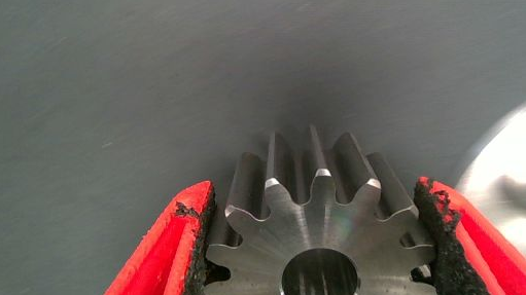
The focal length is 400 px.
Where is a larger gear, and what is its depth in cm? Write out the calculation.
Pixel: (319, 243)
Edge pixels: (210, 234), (425, 234)
Size in pixels = 425 − 210 = 215 px
Physical size ≈ 4.4 cm
Distance from the camera = focal length × physical size / size in pixels = 400 × 4.4 / 215 = 8.2 cm
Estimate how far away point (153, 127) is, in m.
0.138
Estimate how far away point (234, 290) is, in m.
0.080
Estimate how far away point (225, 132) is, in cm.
13.6
